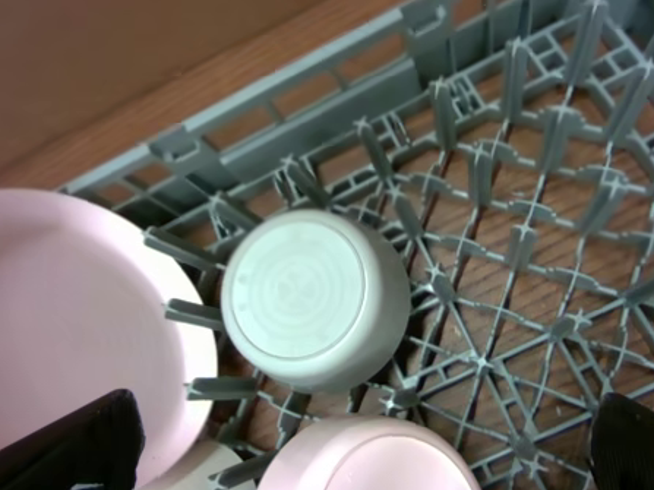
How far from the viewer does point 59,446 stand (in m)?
0.075

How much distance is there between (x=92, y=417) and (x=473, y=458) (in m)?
0.271

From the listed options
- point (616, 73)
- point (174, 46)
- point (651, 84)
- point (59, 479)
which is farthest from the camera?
point (174, 46)

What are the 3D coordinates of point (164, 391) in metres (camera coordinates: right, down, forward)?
(-0.102, 0.093, 0.310)

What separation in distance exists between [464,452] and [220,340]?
0.632ft

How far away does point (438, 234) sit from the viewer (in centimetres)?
33.6

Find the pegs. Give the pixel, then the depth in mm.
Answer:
(521, 247), 269 mm

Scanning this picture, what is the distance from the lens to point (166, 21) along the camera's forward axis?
419 mm

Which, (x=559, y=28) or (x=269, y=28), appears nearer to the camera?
(x=559, y=28)

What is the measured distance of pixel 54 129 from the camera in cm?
48.5

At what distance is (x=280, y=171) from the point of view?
1.240 feet

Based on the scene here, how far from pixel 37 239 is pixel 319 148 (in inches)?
7.95

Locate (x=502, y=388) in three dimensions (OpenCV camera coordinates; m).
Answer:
(0.114, 0.093, 0.299)

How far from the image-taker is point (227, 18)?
43.7 cm

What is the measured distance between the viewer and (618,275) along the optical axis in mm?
296

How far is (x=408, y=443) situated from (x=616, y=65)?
30.1 cm

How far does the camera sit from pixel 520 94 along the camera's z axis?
12.38 inches

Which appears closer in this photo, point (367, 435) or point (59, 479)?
point (59, 479)
